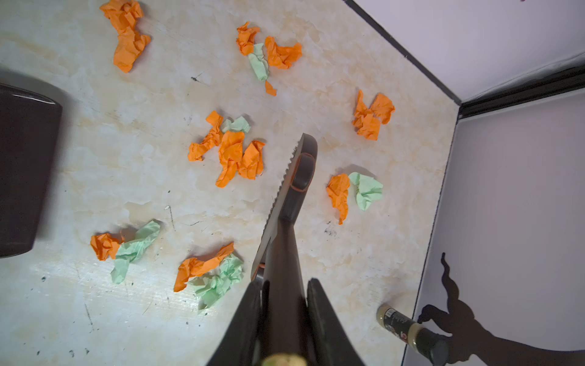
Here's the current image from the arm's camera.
[request] Would you say the surface at (x=437, y=89) is behind the surface at (x=64, y=26), depth-wise, from the camera's view? (Y/N)
[reply] Y
[request] How far does the camera sit from the surface at (x=511, y=278)? Roughly is fine.
[reply] 39cm
[request] Let me know the depth of the surface at (x=172, y=324). Roughly is fine.
[reply] 28cm
[request] Is distance camera to the surface at (x=166, y=34) smaller than 60cm? (Y/N)
[reply] Y
[request] Depth estimate for the surface at (x=261, y=201), please. Roughly is fine.
[reply] 34cm
[request] How far away does the surface at (x=79, y=70) sit from the point where this was shot? Roughly is fine.
[reply] 26cm
[request] Estimate the distance that separates the surface at (x=437, y=89) and the surface at (x=166, y=34). Roughly is fine.
[reply] 59cm
